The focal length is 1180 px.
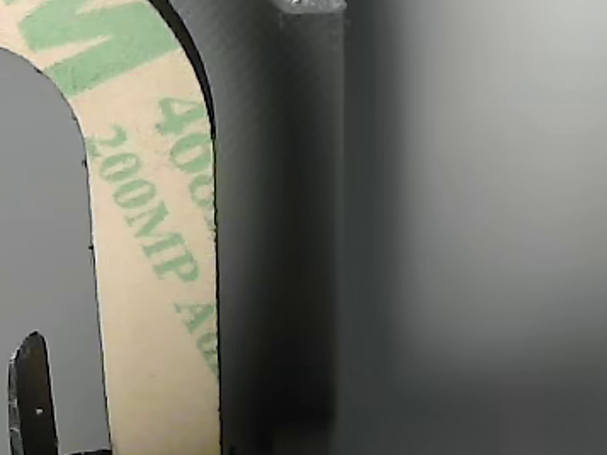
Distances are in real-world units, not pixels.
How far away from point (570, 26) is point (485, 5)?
0.015m

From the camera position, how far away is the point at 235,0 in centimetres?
13.3

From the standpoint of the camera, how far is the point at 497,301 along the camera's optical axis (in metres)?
0.206

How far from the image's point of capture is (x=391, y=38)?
0.184 m

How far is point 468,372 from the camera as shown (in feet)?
0.697

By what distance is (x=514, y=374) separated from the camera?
0.213 m

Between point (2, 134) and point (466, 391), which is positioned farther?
point (466, 391)

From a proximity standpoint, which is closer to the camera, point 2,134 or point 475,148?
point 2,134

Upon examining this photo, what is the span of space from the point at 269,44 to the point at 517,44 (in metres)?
0.063

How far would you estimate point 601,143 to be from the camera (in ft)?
0.627

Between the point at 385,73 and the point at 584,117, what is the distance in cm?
3.4

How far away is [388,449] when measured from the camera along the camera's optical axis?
22.0cm

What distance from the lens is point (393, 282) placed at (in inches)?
8.06

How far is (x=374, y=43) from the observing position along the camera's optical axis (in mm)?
185

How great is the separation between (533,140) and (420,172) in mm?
20

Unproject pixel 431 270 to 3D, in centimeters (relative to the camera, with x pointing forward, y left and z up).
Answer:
(20.3, -2.2, -0.7)

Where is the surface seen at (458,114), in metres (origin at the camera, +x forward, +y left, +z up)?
(0.190, -0.025, 0.019)

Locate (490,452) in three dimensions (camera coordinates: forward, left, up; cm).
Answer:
(22.0, -3.6, -4.3)

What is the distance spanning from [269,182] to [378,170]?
0.180 feet
